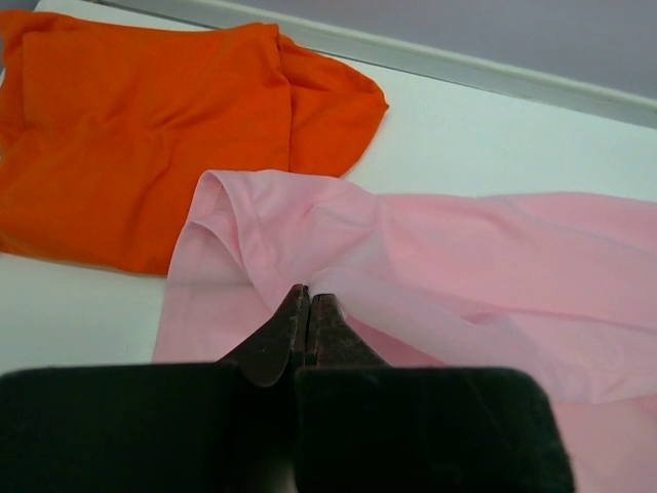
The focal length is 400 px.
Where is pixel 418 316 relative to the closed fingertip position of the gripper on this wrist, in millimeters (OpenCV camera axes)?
(61, 25, 107)

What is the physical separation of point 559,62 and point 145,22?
0.38m

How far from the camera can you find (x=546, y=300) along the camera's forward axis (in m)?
0.29

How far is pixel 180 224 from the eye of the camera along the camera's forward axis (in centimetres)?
27.5

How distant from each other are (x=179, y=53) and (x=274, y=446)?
32.7 centimetres

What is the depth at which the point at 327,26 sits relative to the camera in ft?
1.23

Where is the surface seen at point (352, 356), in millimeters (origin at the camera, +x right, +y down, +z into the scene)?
(4, 22, 84)

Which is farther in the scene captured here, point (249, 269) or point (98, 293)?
point (98, 293)

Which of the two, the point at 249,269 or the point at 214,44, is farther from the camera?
the point at 214,44

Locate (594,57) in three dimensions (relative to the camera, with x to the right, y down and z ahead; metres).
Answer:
(0.233, -0.173, 0.352)

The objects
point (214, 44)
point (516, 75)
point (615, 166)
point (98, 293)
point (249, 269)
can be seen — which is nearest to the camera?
point (249, 269)

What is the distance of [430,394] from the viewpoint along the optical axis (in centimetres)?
3.2

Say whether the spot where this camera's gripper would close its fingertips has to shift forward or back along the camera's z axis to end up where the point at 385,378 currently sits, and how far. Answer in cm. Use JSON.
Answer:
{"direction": "back", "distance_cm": 11.6}

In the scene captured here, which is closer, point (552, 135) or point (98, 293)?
point (98, 293)

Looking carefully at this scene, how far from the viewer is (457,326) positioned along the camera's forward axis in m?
0.26

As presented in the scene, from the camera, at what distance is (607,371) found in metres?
0.27

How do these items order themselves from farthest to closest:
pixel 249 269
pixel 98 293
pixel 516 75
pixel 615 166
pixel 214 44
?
pixel 516 75 → pixel 615 166 → pixel 214 44 → pixel 98 293 → pixel 249 269

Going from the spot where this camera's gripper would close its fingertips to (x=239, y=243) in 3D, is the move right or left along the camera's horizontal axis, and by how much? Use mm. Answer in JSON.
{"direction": "left", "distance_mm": 53}

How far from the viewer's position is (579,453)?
0.27 m

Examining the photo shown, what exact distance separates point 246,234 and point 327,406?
235 mm

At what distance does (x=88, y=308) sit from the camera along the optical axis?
0.28 meters

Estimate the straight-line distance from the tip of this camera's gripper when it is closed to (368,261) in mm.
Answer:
131

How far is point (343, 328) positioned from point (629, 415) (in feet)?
0.95

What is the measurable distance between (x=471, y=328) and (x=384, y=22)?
0.919ft

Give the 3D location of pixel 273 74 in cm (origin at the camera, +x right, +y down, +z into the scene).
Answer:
(-4.5, -13.7, 30.9)

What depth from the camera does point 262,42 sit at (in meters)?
0.31

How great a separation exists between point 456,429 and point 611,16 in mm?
409
